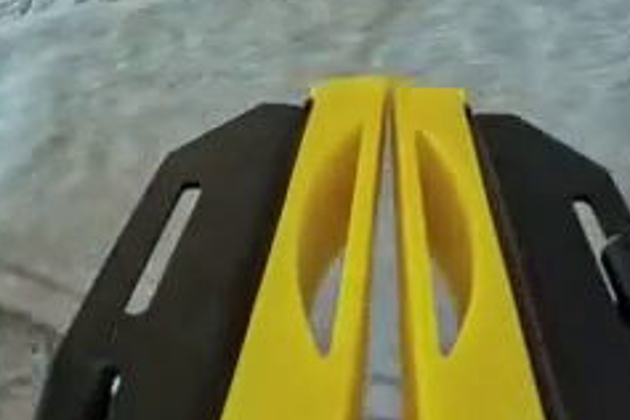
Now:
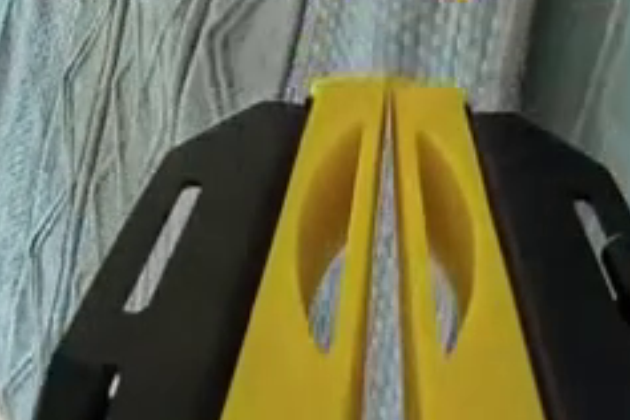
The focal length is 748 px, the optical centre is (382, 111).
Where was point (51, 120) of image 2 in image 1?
out of view
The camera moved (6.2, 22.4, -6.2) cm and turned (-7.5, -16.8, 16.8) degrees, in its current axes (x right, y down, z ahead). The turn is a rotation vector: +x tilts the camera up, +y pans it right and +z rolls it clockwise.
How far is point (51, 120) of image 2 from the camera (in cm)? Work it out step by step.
Match in image 1: out of view, so can't triangulate
Depth by eye ≈ 43.6 cm
